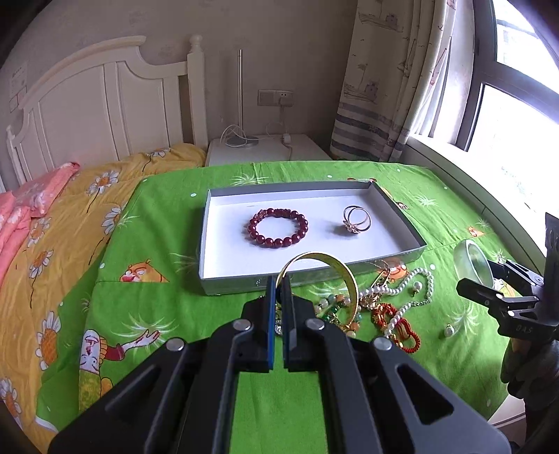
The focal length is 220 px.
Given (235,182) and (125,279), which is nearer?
(125,279)

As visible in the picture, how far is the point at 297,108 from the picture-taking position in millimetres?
1002

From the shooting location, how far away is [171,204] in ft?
1.107

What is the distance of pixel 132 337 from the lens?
0.170 metres

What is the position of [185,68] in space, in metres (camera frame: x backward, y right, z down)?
(-0.702, -0.419, -0.724)

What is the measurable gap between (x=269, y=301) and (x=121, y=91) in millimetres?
1175

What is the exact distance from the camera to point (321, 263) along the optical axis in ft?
0.849

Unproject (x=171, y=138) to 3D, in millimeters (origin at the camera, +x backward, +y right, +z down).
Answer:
(-917, -538, -456)

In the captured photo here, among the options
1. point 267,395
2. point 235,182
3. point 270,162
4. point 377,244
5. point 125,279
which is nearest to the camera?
point 267,395

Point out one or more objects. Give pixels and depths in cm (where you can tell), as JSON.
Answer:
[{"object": "shallow grey box", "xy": [402, 257], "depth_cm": 24.3}, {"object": "red bead bracelet", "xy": [278, 228]}, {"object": "double ring", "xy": [356, 219]}, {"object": "pearl string", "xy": [402, 290]}, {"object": "gold bangle", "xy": [335, 276]}]

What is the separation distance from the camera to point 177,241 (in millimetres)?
275

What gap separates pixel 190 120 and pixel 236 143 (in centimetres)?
27.4

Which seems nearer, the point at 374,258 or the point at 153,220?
the point at 374,258

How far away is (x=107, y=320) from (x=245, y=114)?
1.045 meters

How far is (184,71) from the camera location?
71.0 cm

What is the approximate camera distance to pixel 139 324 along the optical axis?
0.183 meters

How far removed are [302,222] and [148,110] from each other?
39.26 inches

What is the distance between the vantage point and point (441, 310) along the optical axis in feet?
0.675
